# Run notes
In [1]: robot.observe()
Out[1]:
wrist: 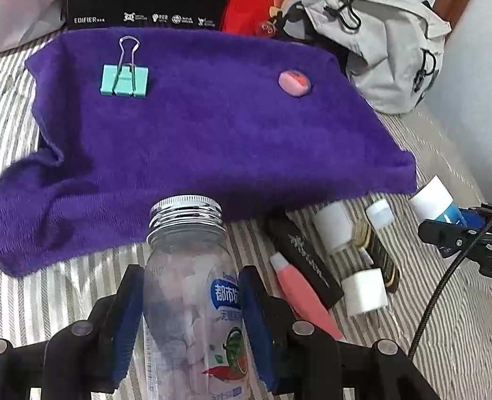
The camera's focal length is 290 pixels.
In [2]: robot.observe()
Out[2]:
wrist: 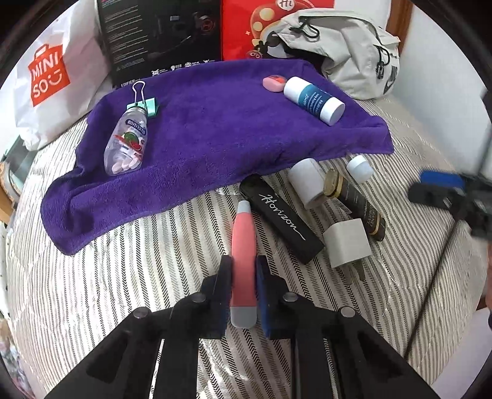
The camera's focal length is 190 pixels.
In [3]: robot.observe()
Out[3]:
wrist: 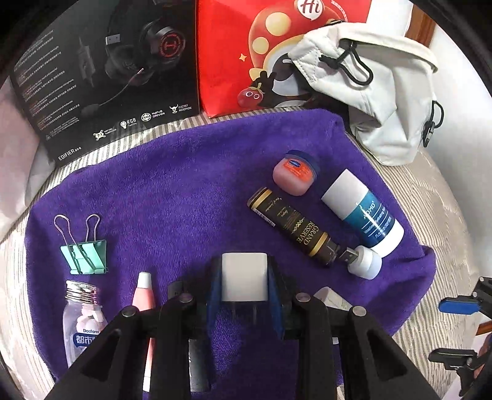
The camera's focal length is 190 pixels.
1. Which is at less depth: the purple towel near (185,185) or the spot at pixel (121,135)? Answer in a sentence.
The purple towel near (185,185) sits closer.
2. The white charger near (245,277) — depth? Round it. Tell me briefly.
10 cm from the camera.
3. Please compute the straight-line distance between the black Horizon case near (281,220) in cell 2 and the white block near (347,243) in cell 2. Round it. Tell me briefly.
Straight line: 5 cm.
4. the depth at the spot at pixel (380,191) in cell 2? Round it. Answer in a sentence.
Its depth is about 16 cm.
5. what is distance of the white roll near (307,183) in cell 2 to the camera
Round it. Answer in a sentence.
The camera is 13 cm from the white roll near (307,183) in cell 2.
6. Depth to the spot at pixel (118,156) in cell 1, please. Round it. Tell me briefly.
Around 20 cm.
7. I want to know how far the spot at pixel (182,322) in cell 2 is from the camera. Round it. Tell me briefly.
Maybe 6 cm.
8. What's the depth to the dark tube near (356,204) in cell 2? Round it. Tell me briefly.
Approximately 12 cm.
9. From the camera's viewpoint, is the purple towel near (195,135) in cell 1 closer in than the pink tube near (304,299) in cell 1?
no
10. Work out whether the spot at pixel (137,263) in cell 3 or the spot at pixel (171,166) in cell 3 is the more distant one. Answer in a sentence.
The spot at pixel (171,166) in cell 3 is deeper.
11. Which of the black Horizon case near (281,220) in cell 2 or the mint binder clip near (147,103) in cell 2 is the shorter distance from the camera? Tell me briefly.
Should be the black Horizon case.
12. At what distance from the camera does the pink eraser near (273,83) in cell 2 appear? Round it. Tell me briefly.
Looks like 22 cm.
